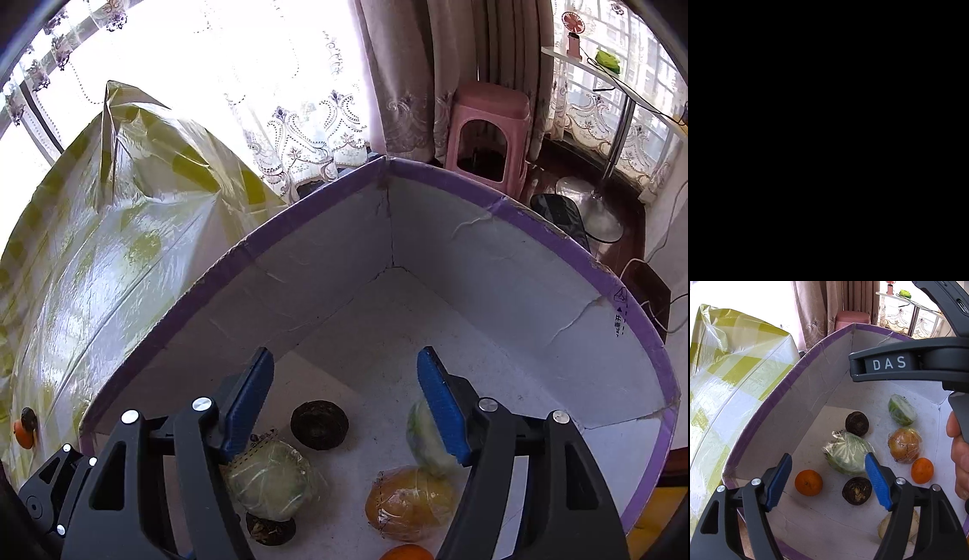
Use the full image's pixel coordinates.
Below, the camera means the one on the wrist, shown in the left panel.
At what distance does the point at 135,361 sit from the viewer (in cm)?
11.8

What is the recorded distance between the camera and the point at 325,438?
0.543 feet

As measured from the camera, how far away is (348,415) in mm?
186

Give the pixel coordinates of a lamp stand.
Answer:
[602, 207]

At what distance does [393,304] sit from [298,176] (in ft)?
2.974

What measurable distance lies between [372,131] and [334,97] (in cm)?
21.1

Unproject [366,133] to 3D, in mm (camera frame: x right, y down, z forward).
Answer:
(87, -606, 931)

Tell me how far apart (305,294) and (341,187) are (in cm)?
8.1

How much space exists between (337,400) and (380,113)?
948 millimetres

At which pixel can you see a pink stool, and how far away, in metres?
(490, 129), 1.015 metres

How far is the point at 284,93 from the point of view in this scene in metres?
0.678

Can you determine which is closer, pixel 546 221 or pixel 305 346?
pixel 546 221

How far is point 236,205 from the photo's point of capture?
0.188m

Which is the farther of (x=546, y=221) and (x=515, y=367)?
(x=515, y=367)

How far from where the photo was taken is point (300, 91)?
0.697m

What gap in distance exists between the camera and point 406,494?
0.126 meters

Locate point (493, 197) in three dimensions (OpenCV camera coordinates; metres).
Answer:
(0.079, -0.047, 0.120)

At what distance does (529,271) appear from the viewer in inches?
5.03

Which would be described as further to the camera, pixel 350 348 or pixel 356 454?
pixel 350 348
